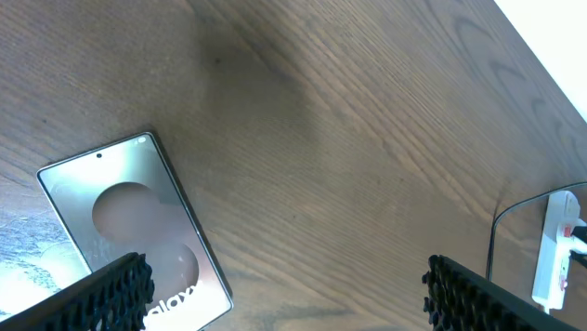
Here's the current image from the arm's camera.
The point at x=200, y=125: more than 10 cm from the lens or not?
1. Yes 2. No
1. Yes
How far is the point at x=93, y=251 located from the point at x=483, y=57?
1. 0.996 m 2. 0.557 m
2. 0.557 m
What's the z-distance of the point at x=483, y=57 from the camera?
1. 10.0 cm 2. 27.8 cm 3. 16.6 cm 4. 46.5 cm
4. 46.5 cm
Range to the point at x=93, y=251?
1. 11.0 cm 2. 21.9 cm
2. 21.9 cm
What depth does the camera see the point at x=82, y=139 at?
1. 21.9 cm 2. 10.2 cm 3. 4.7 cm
1. 21.9 cm
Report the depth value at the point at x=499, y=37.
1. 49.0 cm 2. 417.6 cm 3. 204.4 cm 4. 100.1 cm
1. 49.0 cm
